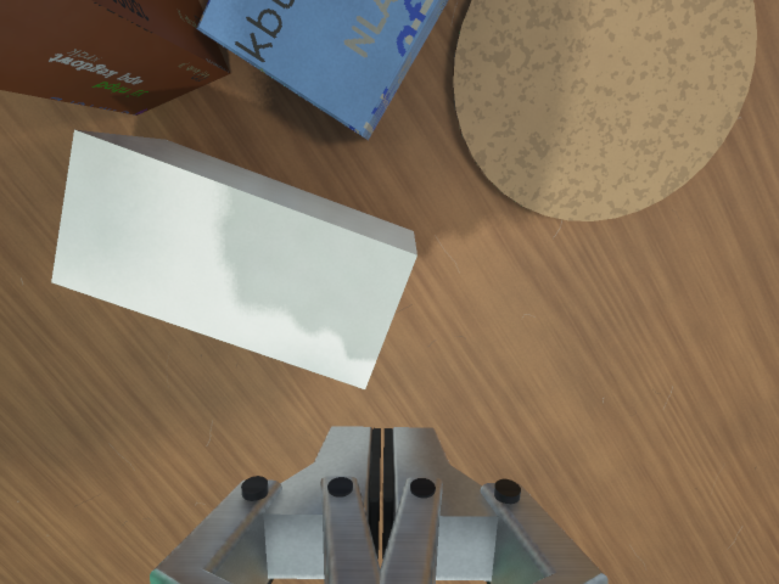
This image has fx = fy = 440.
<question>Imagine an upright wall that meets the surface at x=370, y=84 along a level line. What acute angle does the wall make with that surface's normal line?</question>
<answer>0°.</answer>
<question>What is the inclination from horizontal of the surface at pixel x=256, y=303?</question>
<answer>0°.</answer>
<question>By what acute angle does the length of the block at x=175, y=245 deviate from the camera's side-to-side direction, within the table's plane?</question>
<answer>20°.</answer>
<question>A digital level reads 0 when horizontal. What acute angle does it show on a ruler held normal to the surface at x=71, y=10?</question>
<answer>0°.</answer>
